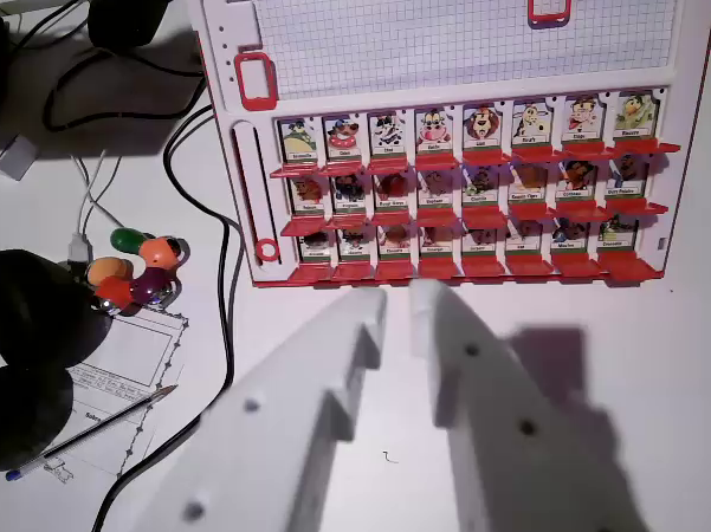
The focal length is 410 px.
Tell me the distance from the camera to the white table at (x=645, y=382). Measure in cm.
about 28 cm
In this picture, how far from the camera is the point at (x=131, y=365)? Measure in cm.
about 34 cm
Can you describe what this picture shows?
A pale two-fingered gripper reaches over a white table toward a red and white board holding rows of animal cards, with cables, a pen, paper and a colourful beaded object off to the left.
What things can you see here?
I can see a red and white game board with animal cards, a gripper, a pen, a printed paper, some cables, colourful round beads and some dark objects.
